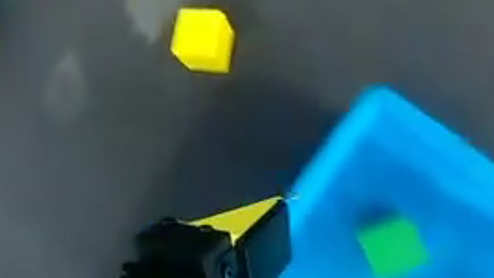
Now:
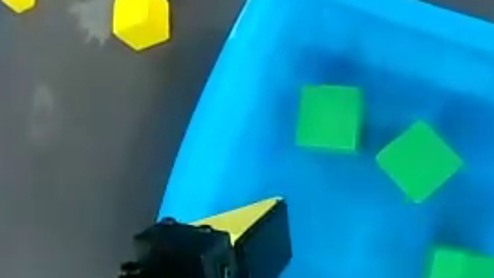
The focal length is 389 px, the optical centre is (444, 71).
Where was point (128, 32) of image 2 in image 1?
[189, 57]
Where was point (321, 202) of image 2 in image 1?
[342, 269]
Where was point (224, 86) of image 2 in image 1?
[305, 188]
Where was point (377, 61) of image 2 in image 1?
[423, 172]
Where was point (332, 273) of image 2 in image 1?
out of view
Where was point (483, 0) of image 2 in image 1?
out of view
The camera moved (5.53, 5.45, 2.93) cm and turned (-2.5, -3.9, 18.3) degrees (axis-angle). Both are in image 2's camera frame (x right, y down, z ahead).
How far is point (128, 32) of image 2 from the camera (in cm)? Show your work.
Same point in image 1: (189, 57)
Lens distortion: too large to triangulate
Estimated depth ≈ 18.2 cm
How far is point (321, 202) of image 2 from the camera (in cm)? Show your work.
Same point in image 1: (342, 269)
Lens distortion: too large to triangulate
Estimated depth ≈ 18.6 cm
